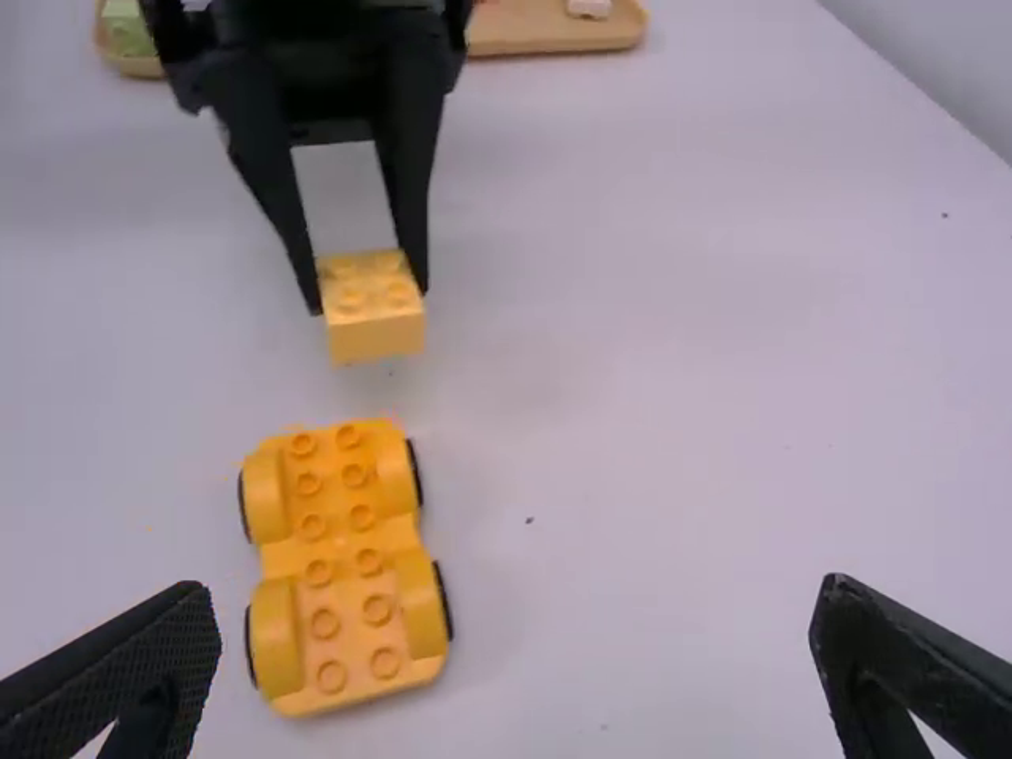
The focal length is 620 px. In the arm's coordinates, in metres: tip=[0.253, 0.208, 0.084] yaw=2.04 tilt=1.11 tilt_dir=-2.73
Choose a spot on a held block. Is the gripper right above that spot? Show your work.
Held block: pixel (373, 324)
Going straight down, the gripper lands at: (471, 737)
Offset right in the picture ≈ -0.038 m
Offset up in the picture ≈ 0.106 m
Picture right, in the arm's axes = (cos(yaw), sin(yaw)) = (cos(2.04), sin(2.04)) = (-0.452, 0.892)
Picture up, in the arm's axes = (-sin(yaw), cos(yaw)) = (-0.892, -0.452)
Move = offset right × picture right + offset up × picture up = -0.038 × (-0.452, 0.892) + 0.106 × (-0.892, -0.452) = (-0.077, -0.082) m
Target = tip + move = (0.253, 0.208) + (-0.077, -0.082) = (0.176, 0.126) m
Distance to move = √((-0.077)² + (-0.082)²) = 0.112 m
Lined up (within 0.02 m)? 0.112 ≥ 0.02, so no
